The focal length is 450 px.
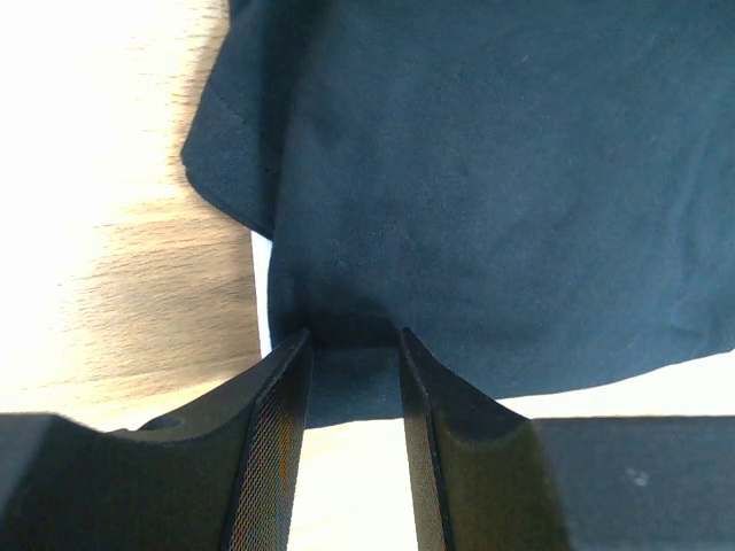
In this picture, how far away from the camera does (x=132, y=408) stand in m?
0.142

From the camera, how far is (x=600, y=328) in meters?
0.197

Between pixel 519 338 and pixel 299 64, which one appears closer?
pixel 299 64

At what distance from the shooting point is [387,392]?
6.43 inches

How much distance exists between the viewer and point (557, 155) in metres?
0.153

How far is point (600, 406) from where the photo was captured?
259 mm

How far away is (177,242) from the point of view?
12.7cm

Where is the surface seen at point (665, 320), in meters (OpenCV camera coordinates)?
(0.142, 0.019, 0.215)

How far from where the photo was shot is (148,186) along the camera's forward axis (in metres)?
0.118

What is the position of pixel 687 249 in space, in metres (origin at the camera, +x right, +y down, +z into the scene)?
(0.141, -0.014, 0.198)

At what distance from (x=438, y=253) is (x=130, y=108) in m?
0.097

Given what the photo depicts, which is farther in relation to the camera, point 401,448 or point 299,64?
point 401,448

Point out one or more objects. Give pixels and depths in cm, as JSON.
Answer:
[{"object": "shirt", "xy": [495, 173], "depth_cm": 14.7}]

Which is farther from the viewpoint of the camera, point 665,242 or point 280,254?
point 665,242

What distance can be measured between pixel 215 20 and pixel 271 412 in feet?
0.309

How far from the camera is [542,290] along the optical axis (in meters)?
0.175

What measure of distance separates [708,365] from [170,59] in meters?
0.357

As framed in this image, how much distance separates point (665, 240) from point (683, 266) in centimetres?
2.4
